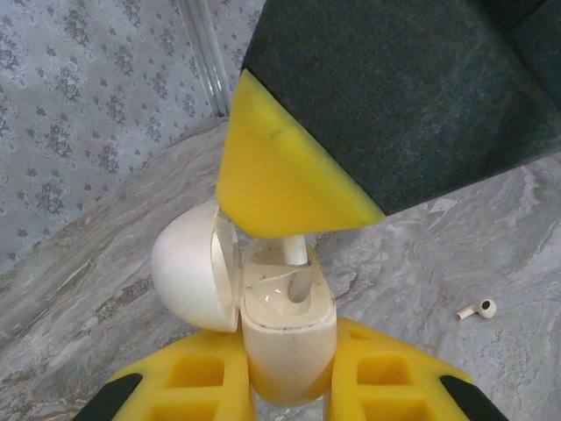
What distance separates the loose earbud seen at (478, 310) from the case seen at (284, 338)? Around 11.1 inches.
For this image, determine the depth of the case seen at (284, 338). Around 2.5 inches.
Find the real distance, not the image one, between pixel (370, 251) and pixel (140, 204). Around 13.4 inches.
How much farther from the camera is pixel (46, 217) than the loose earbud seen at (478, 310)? Around 8.6 inches.
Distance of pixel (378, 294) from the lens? Around 12.6 inches.
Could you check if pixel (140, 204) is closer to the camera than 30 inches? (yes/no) Yes.
